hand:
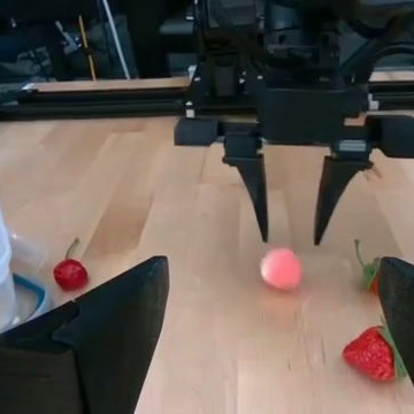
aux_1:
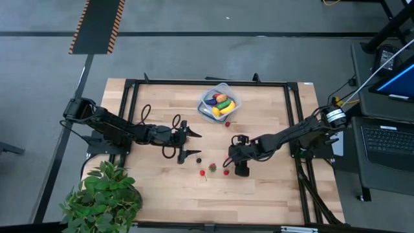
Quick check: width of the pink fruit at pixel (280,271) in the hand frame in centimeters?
3.3
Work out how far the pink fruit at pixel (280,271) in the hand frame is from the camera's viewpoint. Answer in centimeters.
28.9
